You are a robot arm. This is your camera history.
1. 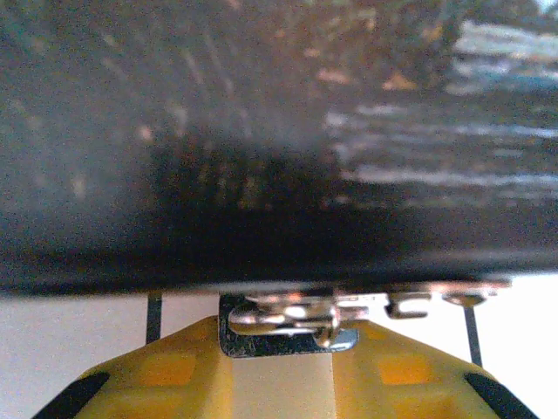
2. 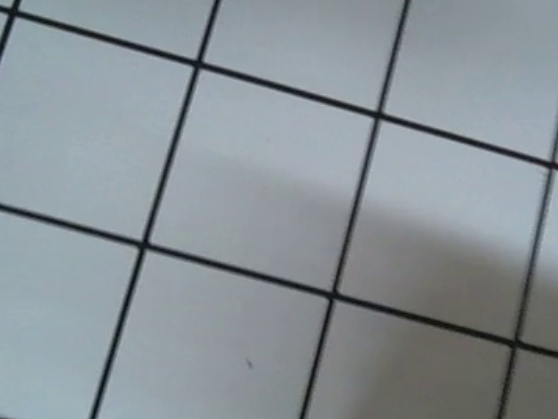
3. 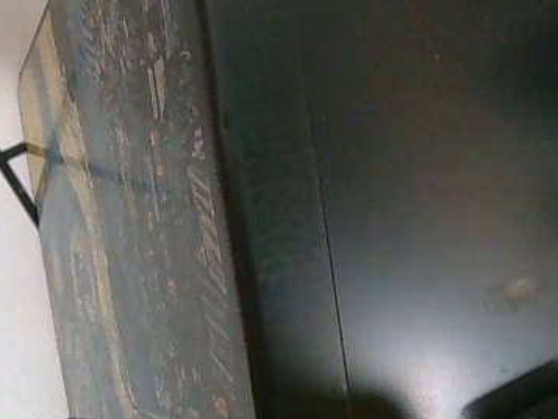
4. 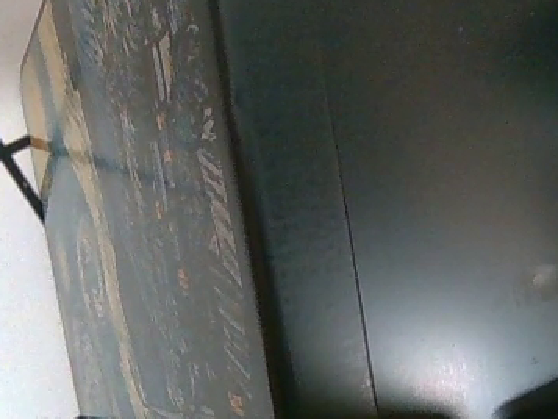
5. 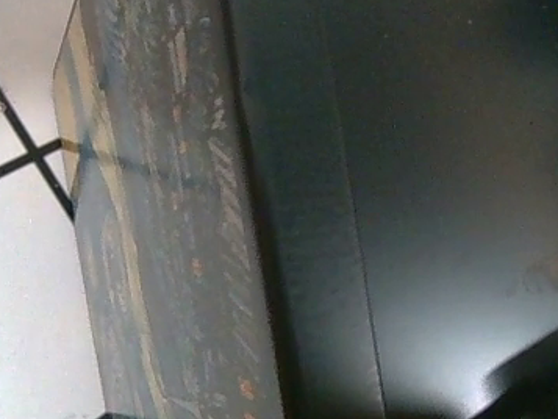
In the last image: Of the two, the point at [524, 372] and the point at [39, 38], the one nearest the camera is the point at [524, 372].
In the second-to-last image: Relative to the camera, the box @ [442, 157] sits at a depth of 0.093 metres.
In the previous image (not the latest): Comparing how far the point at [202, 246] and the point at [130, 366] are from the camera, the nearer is the point at [202, 246].
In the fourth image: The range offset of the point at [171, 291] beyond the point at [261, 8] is 0.029 metres.
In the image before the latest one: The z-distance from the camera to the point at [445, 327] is 0.090 metres.
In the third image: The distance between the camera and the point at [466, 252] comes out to 0.103 metres.
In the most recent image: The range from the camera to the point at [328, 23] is 0.087 metres.
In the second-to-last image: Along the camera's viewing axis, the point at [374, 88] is 0.088 metres out.
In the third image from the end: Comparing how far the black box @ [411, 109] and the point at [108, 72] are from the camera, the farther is the point at [108, 72].
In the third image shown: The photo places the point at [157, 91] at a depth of 0.102 metres.
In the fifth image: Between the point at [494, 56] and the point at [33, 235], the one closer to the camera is the point at [494, 56].
